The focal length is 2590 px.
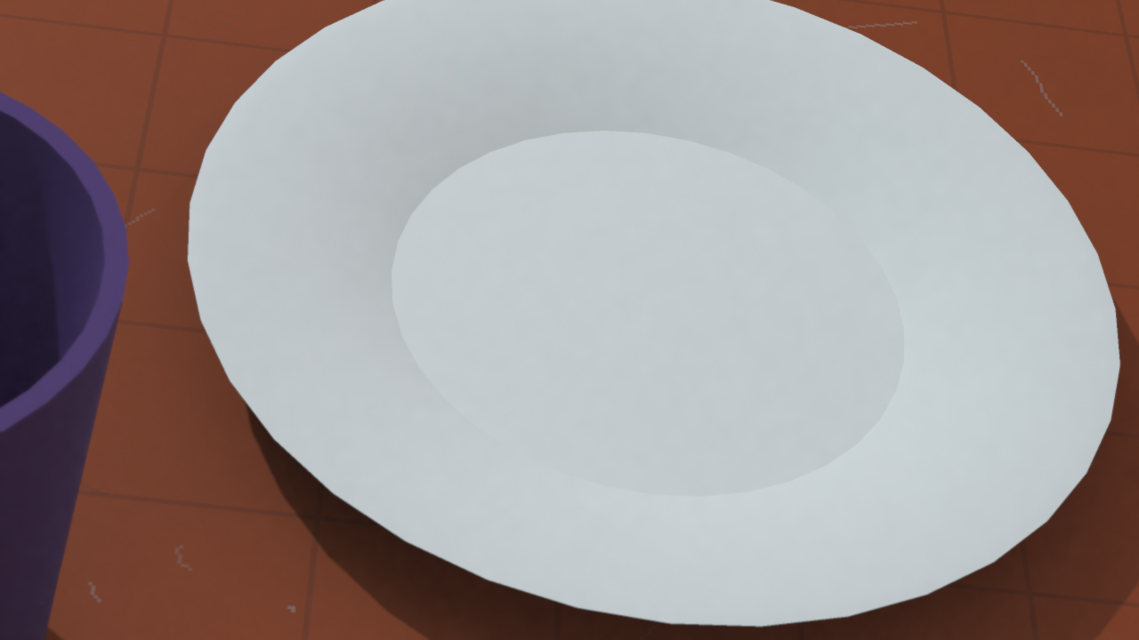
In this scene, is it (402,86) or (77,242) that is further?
(402,86)

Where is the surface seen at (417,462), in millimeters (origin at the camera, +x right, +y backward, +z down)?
(-24, -411, 23)

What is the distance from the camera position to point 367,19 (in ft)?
1.590

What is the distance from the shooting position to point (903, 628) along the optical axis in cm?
41.7

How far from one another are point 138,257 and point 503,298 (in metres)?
0.064

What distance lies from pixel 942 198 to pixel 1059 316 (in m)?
0.035

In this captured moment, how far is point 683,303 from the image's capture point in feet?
1.502

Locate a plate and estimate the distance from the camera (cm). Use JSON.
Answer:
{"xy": [654, 302], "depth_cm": 45.7}

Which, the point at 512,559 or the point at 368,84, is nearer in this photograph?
the point at 512,559

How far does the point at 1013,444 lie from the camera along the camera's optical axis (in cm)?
43.3

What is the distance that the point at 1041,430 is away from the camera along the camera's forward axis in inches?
17.12

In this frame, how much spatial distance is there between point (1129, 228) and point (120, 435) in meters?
0.199

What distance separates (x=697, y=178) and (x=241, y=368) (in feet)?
0.351

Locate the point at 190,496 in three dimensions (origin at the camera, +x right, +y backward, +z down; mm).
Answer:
(-61, -415, 28)

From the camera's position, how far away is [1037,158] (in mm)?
508

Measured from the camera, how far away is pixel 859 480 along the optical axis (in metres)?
0.428

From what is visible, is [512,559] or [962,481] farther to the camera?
[962,481]

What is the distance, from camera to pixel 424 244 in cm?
45.9
